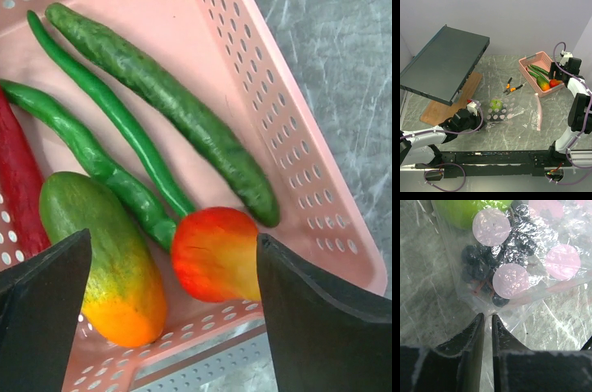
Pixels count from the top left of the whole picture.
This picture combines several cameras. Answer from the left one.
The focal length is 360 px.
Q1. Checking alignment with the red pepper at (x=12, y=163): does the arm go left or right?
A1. left

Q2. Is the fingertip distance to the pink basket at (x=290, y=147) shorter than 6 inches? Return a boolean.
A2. true

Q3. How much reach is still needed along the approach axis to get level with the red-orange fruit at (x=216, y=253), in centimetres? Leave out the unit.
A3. 1.8

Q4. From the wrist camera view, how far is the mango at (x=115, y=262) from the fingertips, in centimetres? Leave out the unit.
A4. 6.7

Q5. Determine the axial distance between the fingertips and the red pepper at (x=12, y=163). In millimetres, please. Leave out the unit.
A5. 97

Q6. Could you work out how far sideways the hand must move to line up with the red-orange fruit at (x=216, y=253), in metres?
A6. 0.023 right

